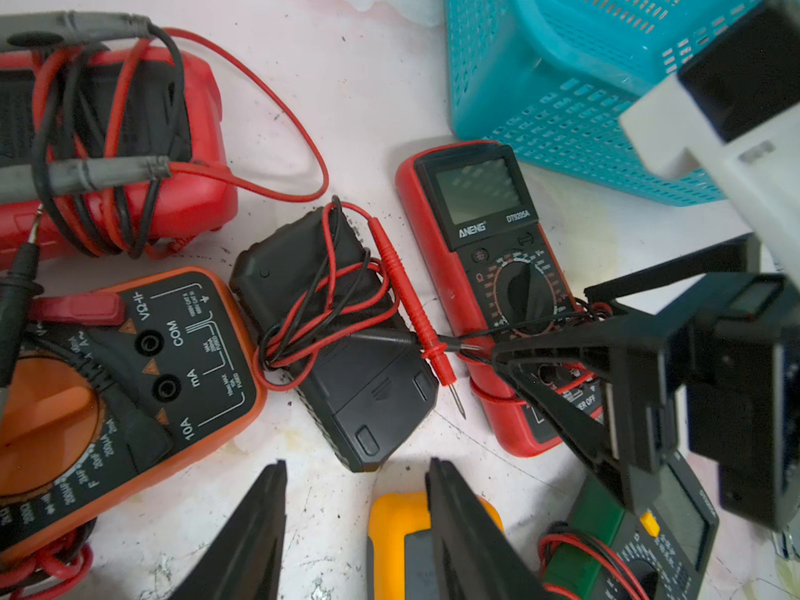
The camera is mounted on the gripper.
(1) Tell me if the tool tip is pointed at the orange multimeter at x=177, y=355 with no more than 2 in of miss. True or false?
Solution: False.
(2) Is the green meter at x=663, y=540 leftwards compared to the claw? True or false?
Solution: False.
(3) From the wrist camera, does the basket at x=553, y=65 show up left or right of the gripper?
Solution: Should be right.
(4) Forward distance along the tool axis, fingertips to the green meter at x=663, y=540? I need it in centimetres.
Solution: 5.9 cm forward.
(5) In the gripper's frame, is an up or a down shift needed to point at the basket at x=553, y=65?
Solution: It's up in the gripper's frame.
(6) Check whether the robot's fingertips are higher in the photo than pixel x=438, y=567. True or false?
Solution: True.
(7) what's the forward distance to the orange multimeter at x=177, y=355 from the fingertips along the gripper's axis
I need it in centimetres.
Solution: Estimated 5.4 cm.
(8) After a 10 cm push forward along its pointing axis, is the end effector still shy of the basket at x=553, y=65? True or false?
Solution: True.
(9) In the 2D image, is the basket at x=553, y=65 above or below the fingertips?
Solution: The basket at x=553, y=65 appears above the fingertips in the 2D image.
